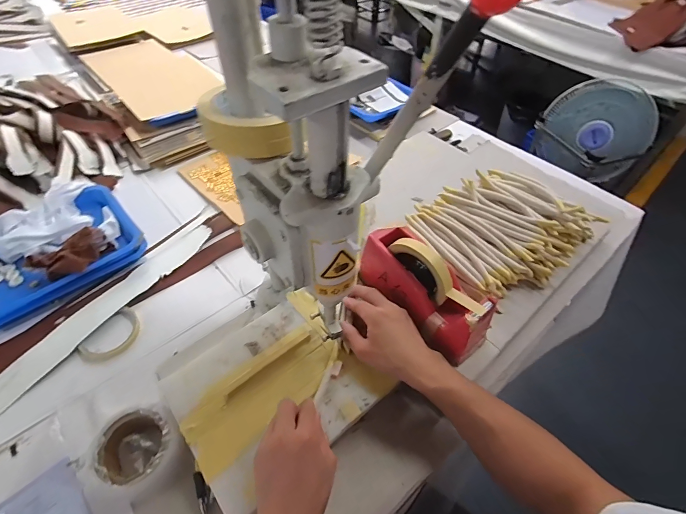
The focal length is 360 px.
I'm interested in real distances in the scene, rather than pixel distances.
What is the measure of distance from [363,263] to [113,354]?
403 mm

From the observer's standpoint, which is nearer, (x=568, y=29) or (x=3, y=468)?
(x=3, y=468)

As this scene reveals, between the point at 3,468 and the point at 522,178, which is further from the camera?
the point at 522,178

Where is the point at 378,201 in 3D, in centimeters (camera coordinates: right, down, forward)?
(9.3, -14.3, 92.4)

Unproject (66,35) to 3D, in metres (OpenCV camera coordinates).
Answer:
(-0.868, -0.696, 1.119)

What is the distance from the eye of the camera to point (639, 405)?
1.091 meters

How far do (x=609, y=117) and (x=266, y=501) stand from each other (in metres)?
1.741

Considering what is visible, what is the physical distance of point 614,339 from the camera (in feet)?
3.597

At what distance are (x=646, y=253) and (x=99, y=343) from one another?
1364mm

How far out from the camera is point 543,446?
0.404 m

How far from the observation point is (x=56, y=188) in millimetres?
677

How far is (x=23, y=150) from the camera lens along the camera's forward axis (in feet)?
2.319

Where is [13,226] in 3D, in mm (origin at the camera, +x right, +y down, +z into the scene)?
(-571, -54, 619)

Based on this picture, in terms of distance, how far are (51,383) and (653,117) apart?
1988 millimetres

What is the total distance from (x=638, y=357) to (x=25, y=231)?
5.045 ft

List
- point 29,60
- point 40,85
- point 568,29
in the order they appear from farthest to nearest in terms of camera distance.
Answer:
point 568,29 → point 29,60 → point 40,85

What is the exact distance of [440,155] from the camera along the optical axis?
835 millimetres

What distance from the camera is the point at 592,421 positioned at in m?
1.195

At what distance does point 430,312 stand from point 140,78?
96.2 centimetres

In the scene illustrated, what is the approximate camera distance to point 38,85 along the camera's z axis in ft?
3.363

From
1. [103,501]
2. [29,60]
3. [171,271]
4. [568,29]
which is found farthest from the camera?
[568,29]

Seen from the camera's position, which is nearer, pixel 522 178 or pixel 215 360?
pixel 215 360

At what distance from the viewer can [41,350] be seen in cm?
53.5
